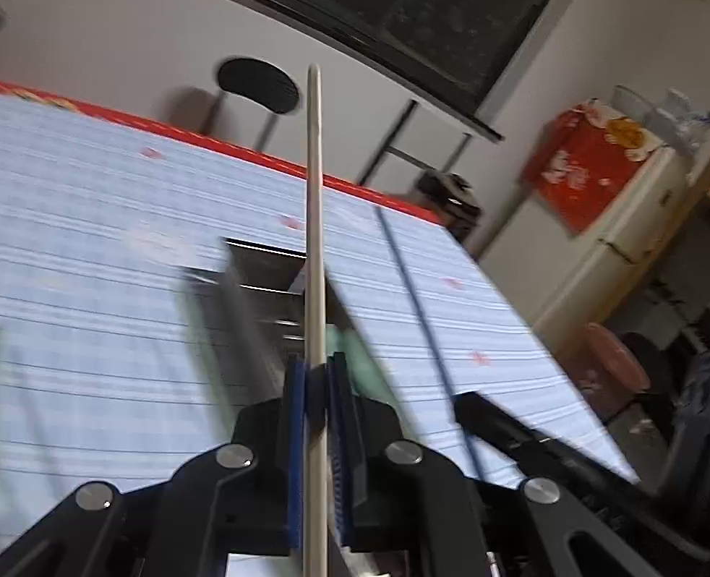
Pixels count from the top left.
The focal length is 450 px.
Query: In this picture, how far from the camera is the point at (141,270)? Use a full sentence.
Result: The z-distance from the camera to the point at (141,270) is 0.31 meters.
Query: How far is the point at (639,141) from the point at (39,242)? Reply in plain English.
Result: Straight-line distance, the point at (639,141) to the point at (39,242): 2.00 meters.
Query: Could you estimate how far the point at (37,346) is from the camera? Use a full sentence.
Result: In camera coordinates, the point at (37,346) has a depth of 0.21 meters.
